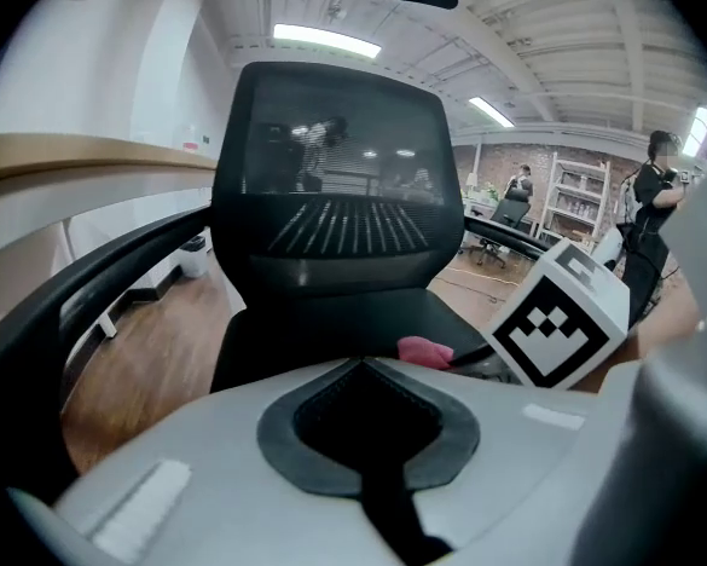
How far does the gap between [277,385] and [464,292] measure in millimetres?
1626

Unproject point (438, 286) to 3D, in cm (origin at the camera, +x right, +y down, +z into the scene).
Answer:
(71.1, 3.2, 144.9)

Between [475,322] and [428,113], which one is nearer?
[428,113]

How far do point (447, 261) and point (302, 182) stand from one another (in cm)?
36.3

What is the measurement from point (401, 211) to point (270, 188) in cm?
24.6

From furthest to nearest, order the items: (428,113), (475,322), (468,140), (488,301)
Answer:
1. (468,140)
2. (488,301)
3. (475,322)
4. (428,113)

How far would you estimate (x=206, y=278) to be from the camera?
1214 mm

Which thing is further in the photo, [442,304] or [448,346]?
[442,304]

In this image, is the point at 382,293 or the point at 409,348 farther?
the point at 382,293

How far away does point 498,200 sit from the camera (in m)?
2.202

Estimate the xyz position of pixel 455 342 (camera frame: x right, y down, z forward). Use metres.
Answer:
(0.194, 0.118, 0.317)

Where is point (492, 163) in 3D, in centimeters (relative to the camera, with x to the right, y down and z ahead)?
(328.9, -276.1, 312.4)

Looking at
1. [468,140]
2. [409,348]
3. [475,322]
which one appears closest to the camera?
[409,348]

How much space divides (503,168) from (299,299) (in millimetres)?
5041

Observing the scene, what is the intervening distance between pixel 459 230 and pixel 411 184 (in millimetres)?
151

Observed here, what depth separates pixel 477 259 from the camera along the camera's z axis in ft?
7.049

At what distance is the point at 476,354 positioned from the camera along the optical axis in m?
0.191

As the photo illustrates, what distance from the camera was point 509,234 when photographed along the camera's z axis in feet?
0.879

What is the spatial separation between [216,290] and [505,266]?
3.205 metres

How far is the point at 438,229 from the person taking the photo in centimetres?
35.9

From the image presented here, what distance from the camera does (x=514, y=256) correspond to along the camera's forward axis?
8.358ft

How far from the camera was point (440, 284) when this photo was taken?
147.6cm

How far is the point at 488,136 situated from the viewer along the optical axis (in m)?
2.950
